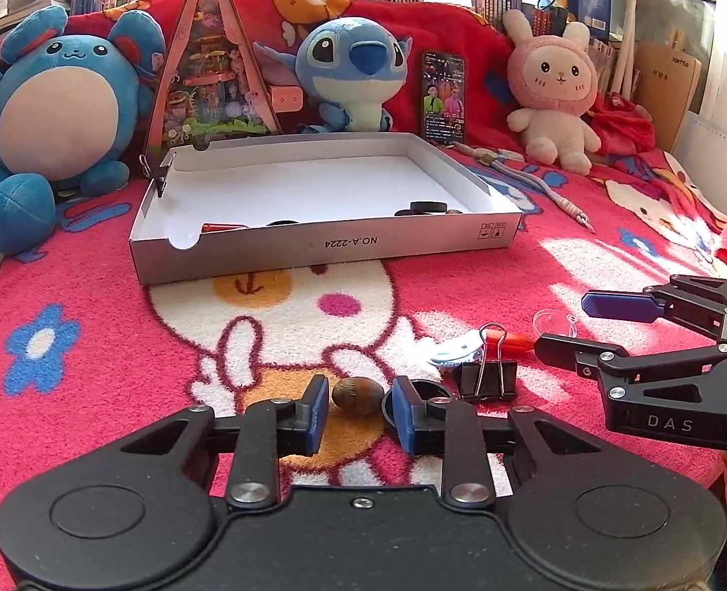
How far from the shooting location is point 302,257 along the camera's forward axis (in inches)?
9.65

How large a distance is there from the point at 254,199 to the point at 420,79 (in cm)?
36.1

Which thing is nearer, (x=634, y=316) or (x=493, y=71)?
(x=634, y=316)

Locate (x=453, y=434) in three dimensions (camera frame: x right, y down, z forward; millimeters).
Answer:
(22, 33, 84)

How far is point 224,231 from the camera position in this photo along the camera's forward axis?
0.701ft

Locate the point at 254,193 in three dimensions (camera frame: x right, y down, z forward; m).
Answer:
(-0.103, -0.097, 0.339)

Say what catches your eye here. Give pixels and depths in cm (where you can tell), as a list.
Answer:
- white box (324, 242): 24.2 cm
- brown nut (358, 392): 16.2 cm
- black cap (422, 391)
- phone (444, 97): 52.4 cm
- triangular toy house (211, 72): 34.5 cm

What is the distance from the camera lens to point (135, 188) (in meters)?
0.347

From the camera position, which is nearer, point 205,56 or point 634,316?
point 634,316

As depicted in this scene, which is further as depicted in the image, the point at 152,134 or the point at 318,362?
the point at 152,134

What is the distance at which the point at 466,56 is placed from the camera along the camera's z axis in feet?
1.671

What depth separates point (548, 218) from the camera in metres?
0.365

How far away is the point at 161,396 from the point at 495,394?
0.167 metres

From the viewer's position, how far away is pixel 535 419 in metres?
0.089

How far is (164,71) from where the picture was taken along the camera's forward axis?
311 millimetres

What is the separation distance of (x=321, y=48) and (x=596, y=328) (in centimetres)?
40.4

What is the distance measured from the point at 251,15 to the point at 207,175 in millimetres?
251

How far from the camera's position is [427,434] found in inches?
3.82
